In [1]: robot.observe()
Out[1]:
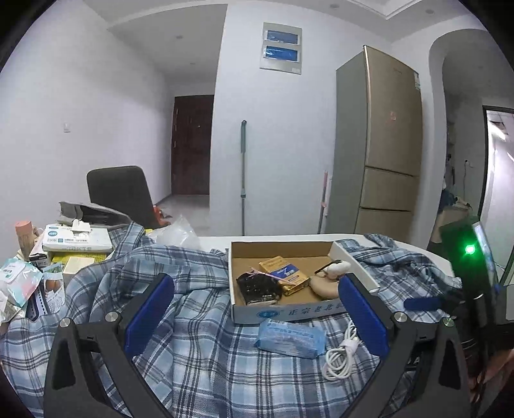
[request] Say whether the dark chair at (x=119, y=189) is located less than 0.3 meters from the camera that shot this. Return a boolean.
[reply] false
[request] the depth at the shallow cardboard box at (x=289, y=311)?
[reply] approx. 0.244 meters
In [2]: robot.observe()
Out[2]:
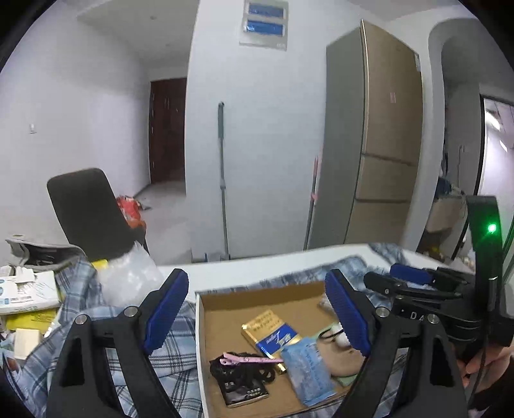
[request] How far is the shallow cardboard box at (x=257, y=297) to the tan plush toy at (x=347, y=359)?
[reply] approx. 0.164 meters
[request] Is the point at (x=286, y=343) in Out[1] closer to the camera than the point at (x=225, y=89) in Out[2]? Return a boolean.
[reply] true
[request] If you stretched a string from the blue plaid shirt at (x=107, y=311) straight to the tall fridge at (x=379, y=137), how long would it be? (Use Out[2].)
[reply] approx. 1.200 meters
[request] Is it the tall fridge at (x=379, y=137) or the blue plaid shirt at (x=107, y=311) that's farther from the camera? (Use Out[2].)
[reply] the tall fridge
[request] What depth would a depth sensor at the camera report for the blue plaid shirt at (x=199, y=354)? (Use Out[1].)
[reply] approx. 0.188 meters
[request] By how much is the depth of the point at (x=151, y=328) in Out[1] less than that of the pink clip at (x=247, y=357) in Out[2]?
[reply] 0.114 meters
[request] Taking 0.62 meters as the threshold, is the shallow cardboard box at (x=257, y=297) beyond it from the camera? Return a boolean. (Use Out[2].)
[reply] false
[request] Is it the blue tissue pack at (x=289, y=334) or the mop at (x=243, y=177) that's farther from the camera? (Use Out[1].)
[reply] the mop
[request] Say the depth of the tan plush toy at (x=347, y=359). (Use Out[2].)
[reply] approx. 0.180 meters
